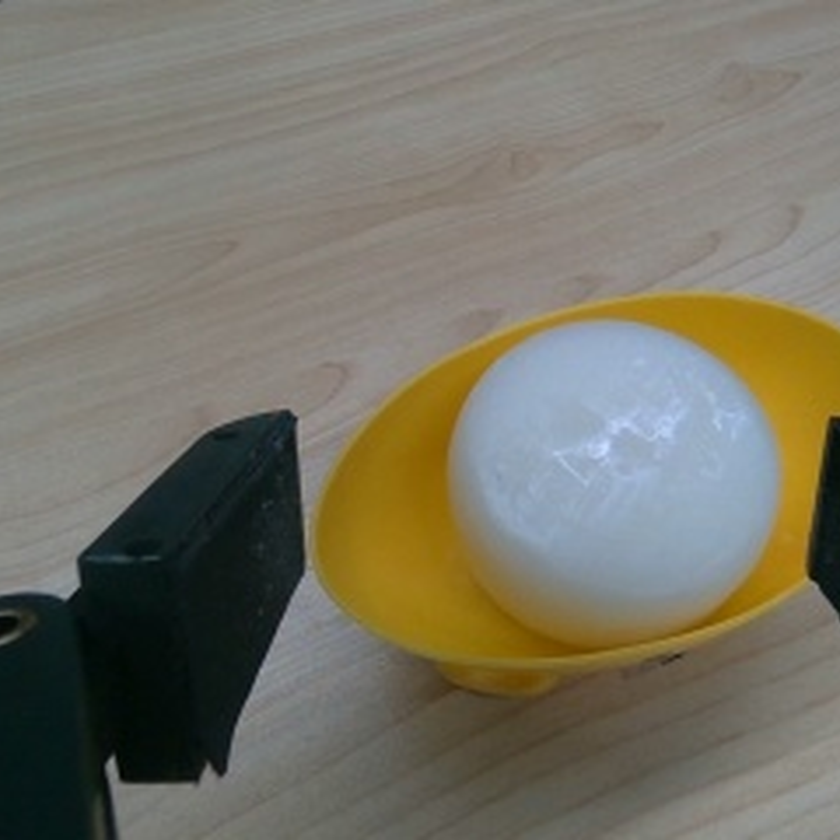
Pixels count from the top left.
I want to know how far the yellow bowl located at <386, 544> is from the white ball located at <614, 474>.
about 5.1 centimeters
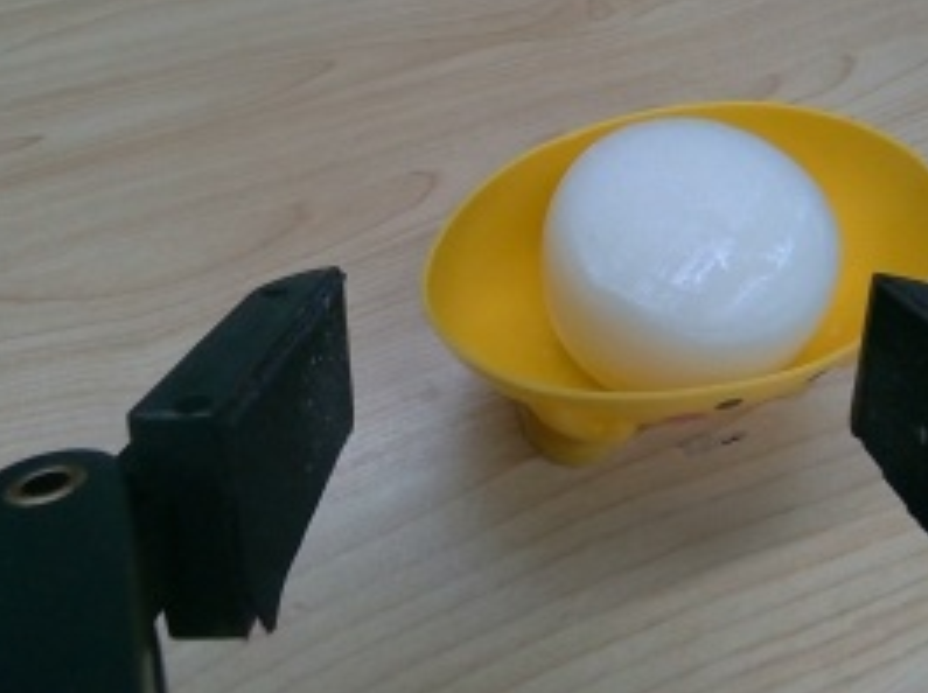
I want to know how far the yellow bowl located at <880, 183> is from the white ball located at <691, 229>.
about 6.6 centimeters
